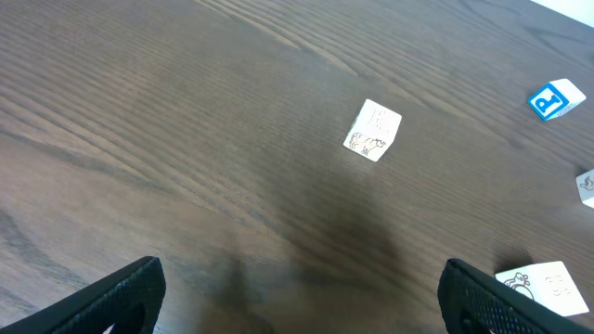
Operator: From the camera's view, which way should the blue-marked block at (555,97) not be slid if it is meant to get closer to the white block at (373,130) sideways: right or left?
[A] right
[B] left
Robot: [A] right
Operator: Excluding the object nearer the right edge of the view, which one remains, the blue-marked block at (555,97) or the white block at (373,130)?
[A] the white block
[B] the blue-marked block
Robot: [A] the white block
